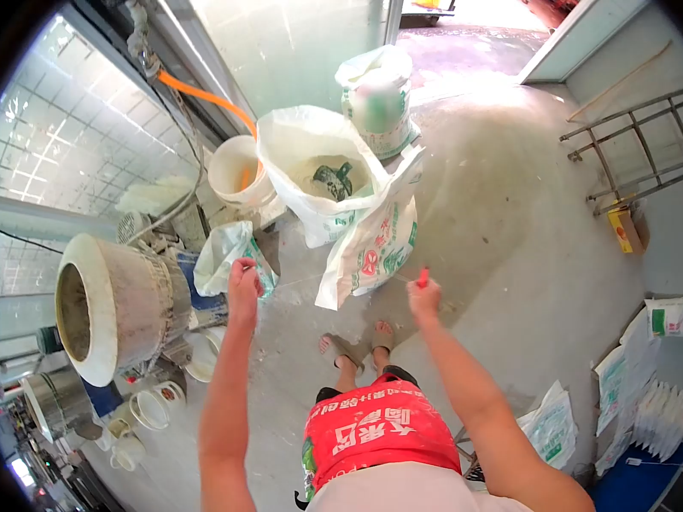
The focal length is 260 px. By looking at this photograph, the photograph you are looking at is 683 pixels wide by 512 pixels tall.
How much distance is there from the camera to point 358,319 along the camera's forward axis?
4.478ft

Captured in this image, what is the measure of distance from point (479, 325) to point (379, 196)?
1.05 meters

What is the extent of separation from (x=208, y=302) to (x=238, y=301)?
2.712 feet

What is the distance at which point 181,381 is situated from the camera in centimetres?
136.8

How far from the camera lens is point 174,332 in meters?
0.87

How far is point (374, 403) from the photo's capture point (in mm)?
610

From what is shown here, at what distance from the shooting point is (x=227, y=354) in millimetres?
364

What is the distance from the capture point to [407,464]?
0.29 m

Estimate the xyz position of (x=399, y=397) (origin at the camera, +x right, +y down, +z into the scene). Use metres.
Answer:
(0.151, 0.377, 0.617)

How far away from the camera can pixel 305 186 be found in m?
1.02

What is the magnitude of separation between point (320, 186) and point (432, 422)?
3.001ft

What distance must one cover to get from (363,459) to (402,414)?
0.634 ft

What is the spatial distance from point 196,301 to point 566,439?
9.453 feet

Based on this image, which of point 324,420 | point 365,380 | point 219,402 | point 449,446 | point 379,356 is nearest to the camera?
point 219,402

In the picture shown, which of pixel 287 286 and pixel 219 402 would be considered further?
pixel 287 286

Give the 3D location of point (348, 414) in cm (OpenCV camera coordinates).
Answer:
(1.2, 40.8, 59.0)

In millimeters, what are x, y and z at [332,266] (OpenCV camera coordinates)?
(-20, 25, 597)

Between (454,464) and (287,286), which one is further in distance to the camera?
(287,286)

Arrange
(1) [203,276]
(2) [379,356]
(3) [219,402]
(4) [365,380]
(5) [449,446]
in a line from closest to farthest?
(3) [219,402] < (5) [449,446] < (1) [203,276] < (2) [379,356] < (4) [365,380]

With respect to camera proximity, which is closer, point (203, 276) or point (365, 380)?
point (203, 276)

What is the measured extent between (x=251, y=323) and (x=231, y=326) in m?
0.04

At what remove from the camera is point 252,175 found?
1159 millimetres

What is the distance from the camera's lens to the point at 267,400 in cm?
136.7
